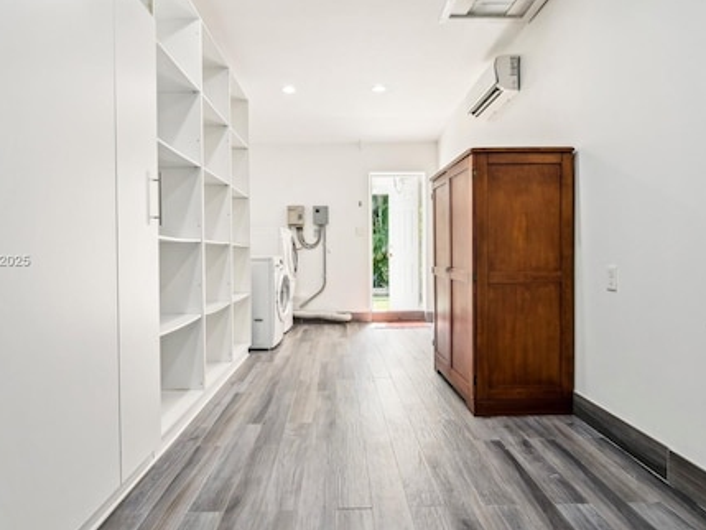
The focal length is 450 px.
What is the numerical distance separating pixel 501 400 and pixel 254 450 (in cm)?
137

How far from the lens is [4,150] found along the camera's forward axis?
1.05 metres

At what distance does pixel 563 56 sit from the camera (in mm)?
2700

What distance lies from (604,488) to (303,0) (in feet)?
9.87

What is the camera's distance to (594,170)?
2.38 m

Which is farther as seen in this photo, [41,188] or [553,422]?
[553,422]

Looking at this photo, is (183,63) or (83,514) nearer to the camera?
(83,514)

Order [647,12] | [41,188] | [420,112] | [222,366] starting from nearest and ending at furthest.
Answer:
[41,188] → [647,12] → [222,366] → [420,112]

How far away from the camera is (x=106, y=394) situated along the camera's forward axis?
5.04 feet

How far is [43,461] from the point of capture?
1187 millimetres

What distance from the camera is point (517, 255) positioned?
258cm

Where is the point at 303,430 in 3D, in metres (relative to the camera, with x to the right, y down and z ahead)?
(-0.26, 0.86, 2.35)

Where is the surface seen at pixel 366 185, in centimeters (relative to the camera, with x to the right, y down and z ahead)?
(19, -114, 648)

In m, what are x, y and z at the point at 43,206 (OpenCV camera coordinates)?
(-0.83, -0.16, 1.20)

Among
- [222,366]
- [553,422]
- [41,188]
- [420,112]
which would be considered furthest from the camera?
[420,112]

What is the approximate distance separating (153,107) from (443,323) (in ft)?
7.67

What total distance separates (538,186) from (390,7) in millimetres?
1496

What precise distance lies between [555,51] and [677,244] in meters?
1.58

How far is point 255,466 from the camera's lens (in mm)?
1946

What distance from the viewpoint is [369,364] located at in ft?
12.6

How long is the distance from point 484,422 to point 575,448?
0.47 m

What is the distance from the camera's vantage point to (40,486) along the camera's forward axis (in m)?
1.17

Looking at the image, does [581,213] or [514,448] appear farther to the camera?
[581,213]
